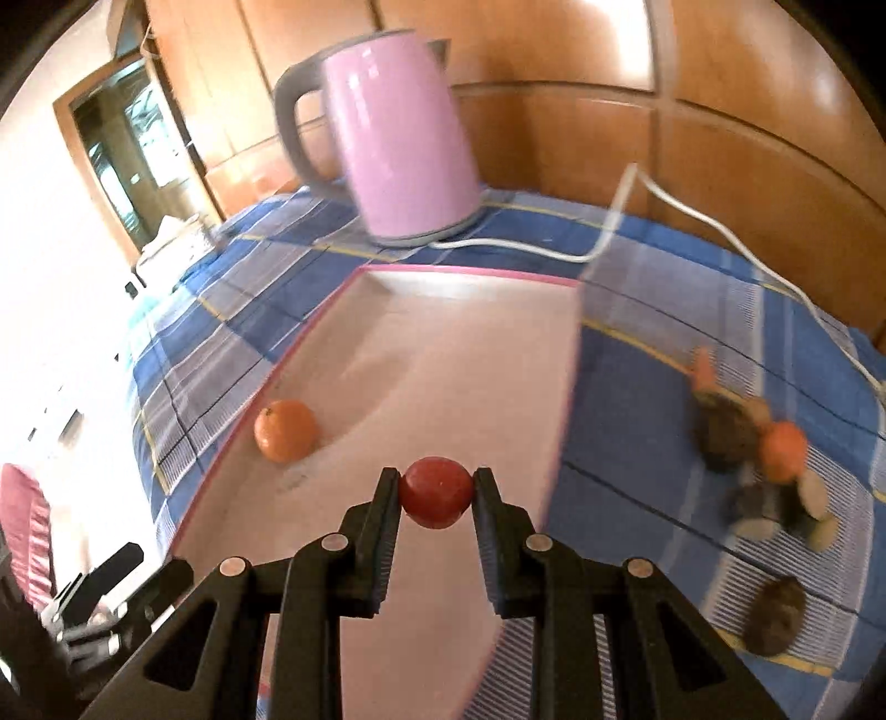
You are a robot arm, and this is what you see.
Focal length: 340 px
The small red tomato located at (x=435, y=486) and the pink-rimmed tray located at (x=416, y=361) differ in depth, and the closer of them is the small red tomato.
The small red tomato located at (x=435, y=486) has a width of 2.3 cm.
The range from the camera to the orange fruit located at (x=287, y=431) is 18.0 cm.
